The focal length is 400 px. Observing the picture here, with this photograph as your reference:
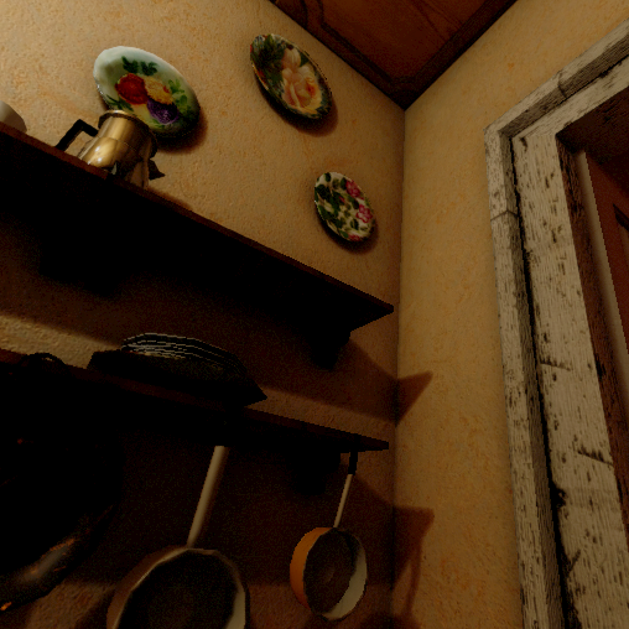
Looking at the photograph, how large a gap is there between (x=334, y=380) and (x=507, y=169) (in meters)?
0.91

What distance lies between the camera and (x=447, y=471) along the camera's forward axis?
116cm

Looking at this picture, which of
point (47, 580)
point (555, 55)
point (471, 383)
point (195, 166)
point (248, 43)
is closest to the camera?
point (47, 580)

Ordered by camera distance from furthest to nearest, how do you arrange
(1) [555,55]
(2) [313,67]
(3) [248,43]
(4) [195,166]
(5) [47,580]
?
(2) [313,67] > (3) [248,43] > (1) [555,55] > (4) [195,166] > (5) [47,580]

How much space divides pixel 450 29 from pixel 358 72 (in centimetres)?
43

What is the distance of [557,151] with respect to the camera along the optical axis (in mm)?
1235

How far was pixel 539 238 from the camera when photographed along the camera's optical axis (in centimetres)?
118

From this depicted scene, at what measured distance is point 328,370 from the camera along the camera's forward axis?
131 cm

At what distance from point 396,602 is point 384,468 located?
384 mm

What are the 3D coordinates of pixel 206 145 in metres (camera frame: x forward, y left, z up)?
(1.33, 0.35, 0.55)

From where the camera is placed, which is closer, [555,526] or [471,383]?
[555,526]

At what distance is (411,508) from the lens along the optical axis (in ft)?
3.99

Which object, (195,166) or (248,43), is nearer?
(195,166)

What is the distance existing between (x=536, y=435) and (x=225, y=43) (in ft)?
5.47

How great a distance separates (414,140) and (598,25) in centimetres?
79

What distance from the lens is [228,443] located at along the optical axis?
2.50 ft

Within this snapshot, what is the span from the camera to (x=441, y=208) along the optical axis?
1607 mm

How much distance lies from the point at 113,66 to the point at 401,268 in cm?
119

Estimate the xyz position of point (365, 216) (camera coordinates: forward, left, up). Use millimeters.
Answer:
(1639, -210, 396)

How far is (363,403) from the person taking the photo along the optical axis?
1351 millimetres

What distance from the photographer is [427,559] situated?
1.11 metres

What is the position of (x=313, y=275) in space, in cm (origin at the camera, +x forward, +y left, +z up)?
(103, 0, 10)

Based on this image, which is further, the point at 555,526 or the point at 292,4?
the point at 292,4
